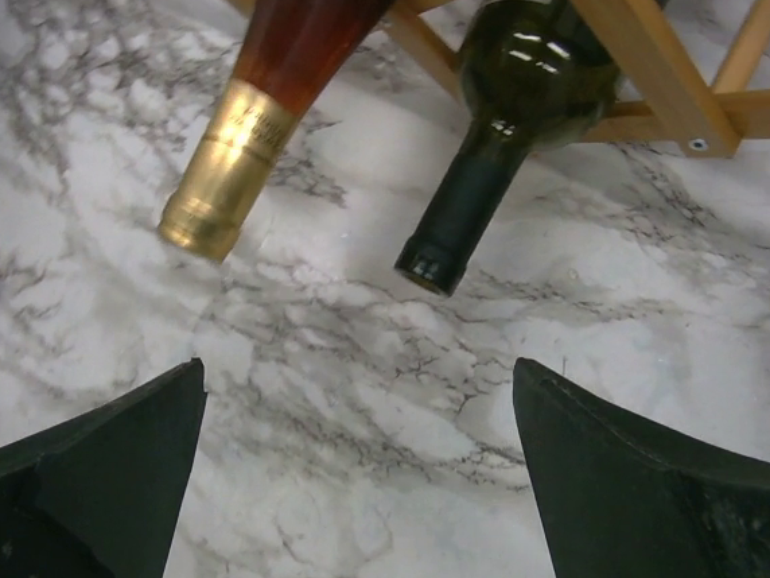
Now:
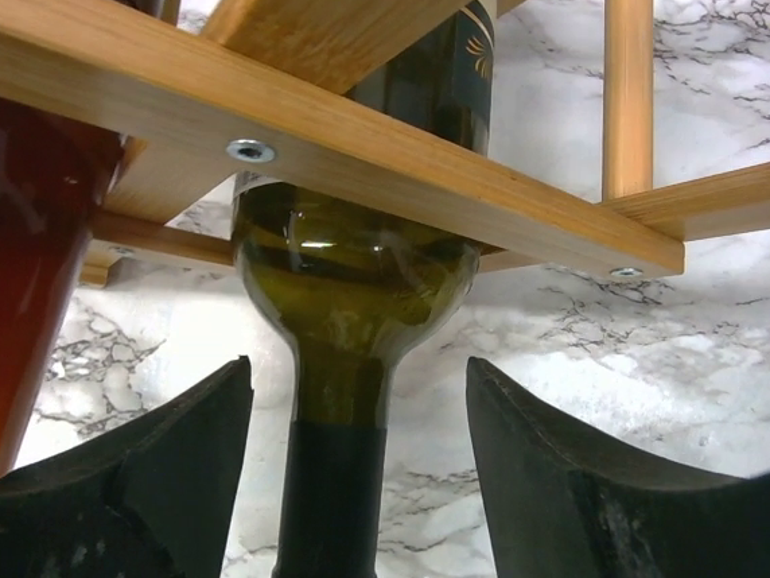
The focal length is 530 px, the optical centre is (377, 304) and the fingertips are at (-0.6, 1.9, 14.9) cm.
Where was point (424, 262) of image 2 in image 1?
[575, 96]
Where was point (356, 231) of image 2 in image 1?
[550, 53]
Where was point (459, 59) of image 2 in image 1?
out of view
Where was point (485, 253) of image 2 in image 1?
[609, 116]
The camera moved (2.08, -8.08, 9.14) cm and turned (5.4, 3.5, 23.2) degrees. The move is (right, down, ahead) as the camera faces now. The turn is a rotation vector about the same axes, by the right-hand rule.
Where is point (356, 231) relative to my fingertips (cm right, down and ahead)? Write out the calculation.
Match in image 1: (550, 53)
Lens distortion: small
Corrected for the turn = (550, 53) rotated by (-5.4, -3.5, -23.2) degrees = (413, 75)
Disparity in y = 75 − 231 = -156 px
Pixels from centre = 75 − 304 = -229 px
Depth = (focal length × move down − pixels from centre × move ahead) ÷ disparity = (530 × (-8.08) − (-229) × 9.14) ÷ (-156) = (-4282.4 − (-2093.06)) ÷ (-156) = -2189.34 ÷ (-156) = 14.0 cm
Right of the camera = (x − centre x) × depth ÷ focal length = (356 − 377) × 14.0 ÷ 530 = -0.6 cm
Down from the camera = (y − centre y) × depth ÷ focal length = (231 − 304) × 14.0 ÷ 530 = -1.9 cm
Offset = (right, down, depth) − fingertips = (-0.6, -1.9, 14.0) − (-0.6, 1.9, 14.9) = (0.0, -3.8, -0.9) cm
Between the fingers? no
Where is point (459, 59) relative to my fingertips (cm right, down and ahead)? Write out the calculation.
Match in image 1: out of view, so can't triangulate
Depth by eye ≈ 13.9 cm
Right of the camera = (x − centre x) × depth ÷ focal length = (459 − 377) × 13.9 ÷ 530 = 2.2 cm
Down from the camera = (y − centre y) × depth ÷ focal length = (59 − 304) × 13.9 ÷ 530 = -6.4 cm
Offset = (right, down, depth) − fingertips = (2.2, -6.4, 13.9) − (-0.6, 1.9, 14.9) = (2.8, -8.3, -1.0) cm
Between the fingers? no
